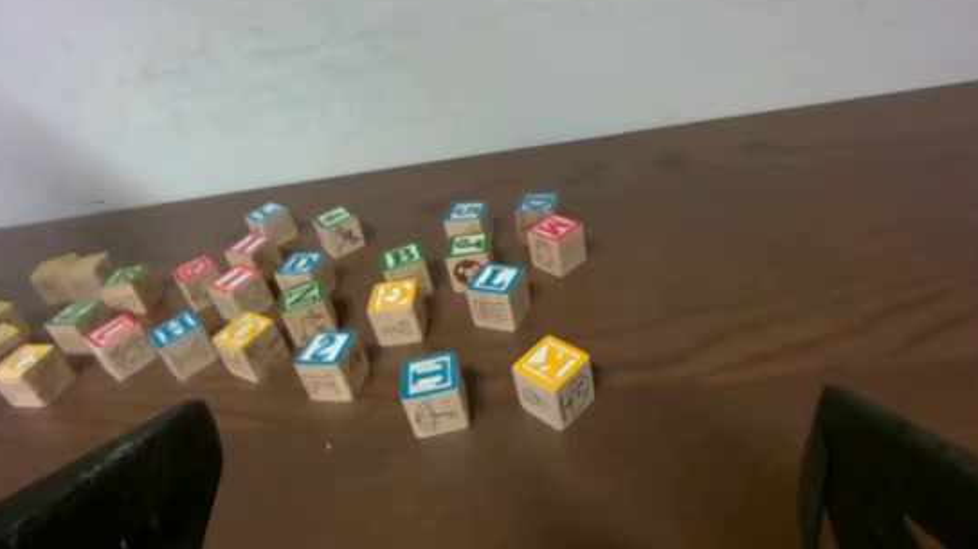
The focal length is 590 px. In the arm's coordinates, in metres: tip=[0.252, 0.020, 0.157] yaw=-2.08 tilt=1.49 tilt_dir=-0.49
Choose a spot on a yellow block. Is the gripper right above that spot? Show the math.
Yellow block: at (550, 364)
Where the gripper would land: below the picture
Offset right in the picture: about -0.002 m
Offset up in the picture: about 0.163 m
Picture right, in the arm's axes = (cos(yaw), sin(yaw)) = (cos(-2.08), sin(-2.08)) = (-0.487, -0.873)
Picture up, in the arm's axes = (-sin(yaw), cos(yaw)) = (0.873, -0.487)
Move = offset right * picture right + offset up * picture up = -0.002 * (-0.487, -0.873) + 0.163 * (0.873, -0.487) = (0.143, -0.078) m
Target = tip + move = (0.252, 0.020) + (0.143, -0.078) = (0.395, -0.058) m
Distance to move = sqrt(0.143^2 + (-0.078)^2) = 0.163 m
Lined up (within 0.02 m)? 0.163 >= 0.02, so no
